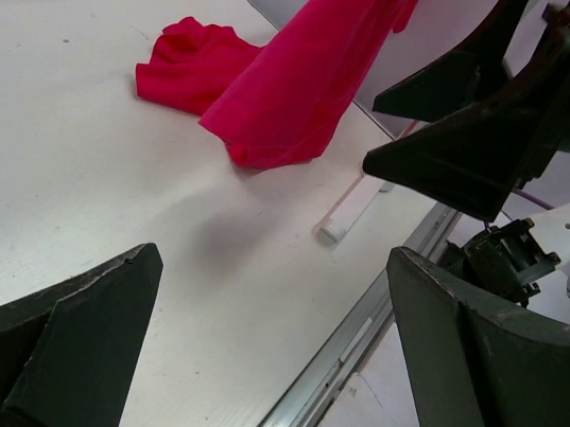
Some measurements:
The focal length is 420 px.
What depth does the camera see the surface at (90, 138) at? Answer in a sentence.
Along the camera's viewing axis, the surface at (90, 138) is 45.6 centimeters out.
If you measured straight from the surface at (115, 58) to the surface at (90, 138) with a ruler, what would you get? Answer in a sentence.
The 3D distance between the surface at (115, 58) and the surface at (90, 138) comes to 14.8 centimeters.
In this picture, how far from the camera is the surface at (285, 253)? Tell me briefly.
The scene depth at the surface at (285, 253) is 49.1 centimeters.
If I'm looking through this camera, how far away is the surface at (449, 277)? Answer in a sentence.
The surface at (449, 277) has a depth from the camera of 11.0 centimeters.
